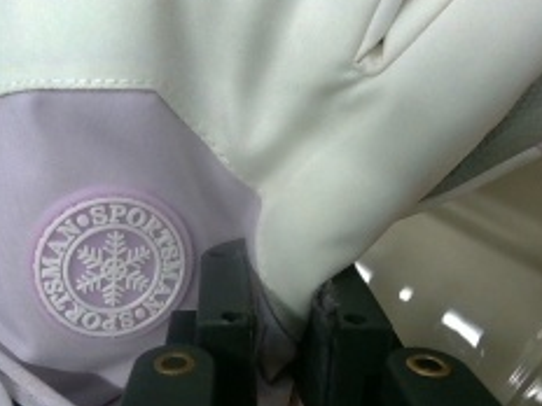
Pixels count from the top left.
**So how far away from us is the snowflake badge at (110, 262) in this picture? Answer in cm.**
8.5 cm

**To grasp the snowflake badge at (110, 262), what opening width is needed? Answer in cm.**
2.6 cm

